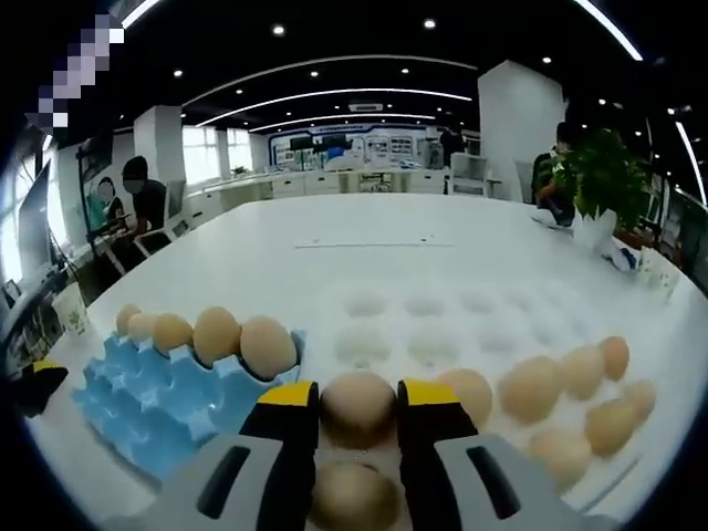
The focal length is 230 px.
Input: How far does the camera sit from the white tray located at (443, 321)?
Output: 18 cm or so.
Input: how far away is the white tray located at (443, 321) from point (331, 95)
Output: 623 cm
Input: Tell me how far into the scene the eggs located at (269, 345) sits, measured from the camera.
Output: Approximately 14 cm.
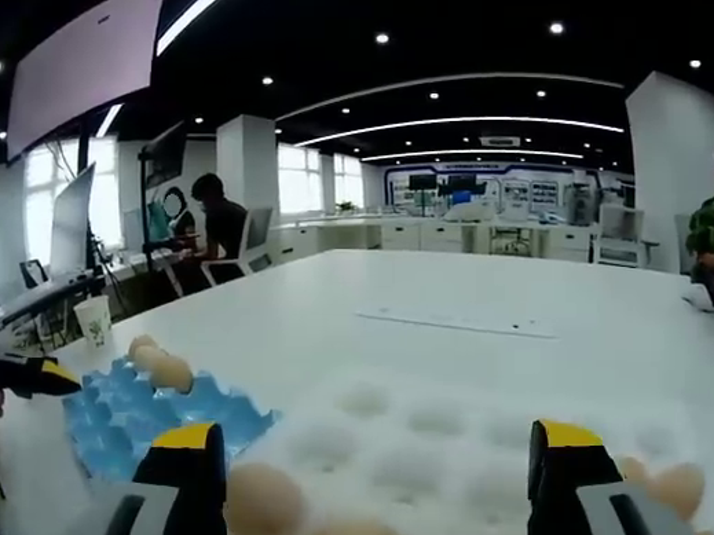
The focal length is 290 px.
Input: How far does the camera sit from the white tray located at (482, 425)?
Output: 15 cm or so.
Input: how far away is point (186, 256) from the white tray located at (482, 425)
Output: 223 cm
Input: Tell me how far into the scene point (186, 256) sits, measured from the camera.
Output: Approximately 191 cm.
